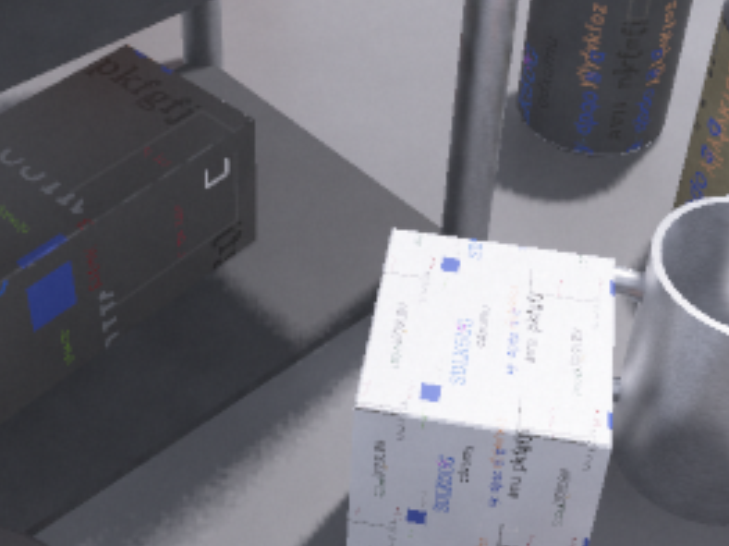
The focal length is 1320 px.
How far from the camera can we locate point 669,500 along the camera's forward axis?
0.491 metres

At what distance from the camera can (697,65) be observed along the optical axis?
0.696m

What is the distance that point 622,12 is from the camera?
1.885ft

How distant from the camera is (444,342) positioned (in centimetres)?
38.6

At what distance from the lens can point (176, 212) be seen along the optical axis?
0.522m

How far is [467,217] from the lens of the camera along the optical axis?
55.8 centimetres

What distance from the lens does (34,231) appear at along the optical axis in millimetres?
480
